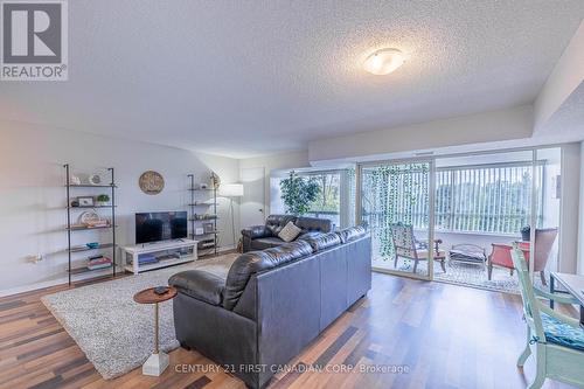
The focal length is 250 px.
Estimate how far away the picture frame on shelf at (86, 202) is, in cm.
410.2
